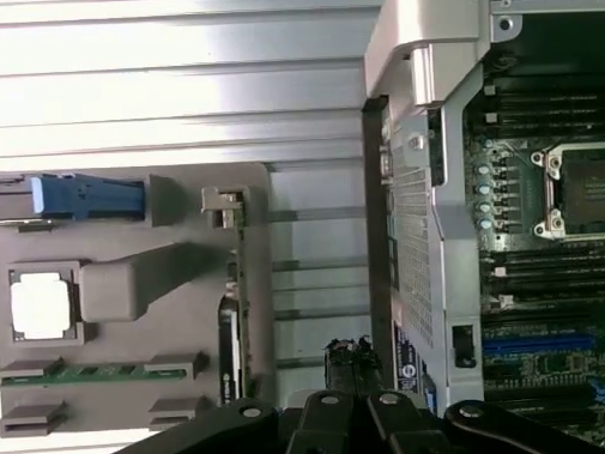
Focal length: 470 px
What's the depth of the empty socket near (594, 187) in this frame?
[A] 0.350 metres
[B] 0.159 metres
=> A
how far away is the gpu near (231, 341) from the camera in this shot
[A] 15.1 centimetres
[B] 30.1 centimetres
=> B
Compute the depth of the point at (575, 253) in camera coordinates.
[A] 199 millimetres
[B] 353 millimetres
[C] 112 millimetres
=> B
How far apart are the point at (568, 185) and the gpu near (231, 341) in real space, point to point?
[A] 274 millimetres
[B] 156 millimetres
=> A
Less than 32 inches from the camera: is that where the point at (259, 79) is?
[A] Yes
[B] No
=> A
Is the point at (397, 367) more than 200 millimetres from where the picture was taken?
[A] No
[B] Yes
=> B
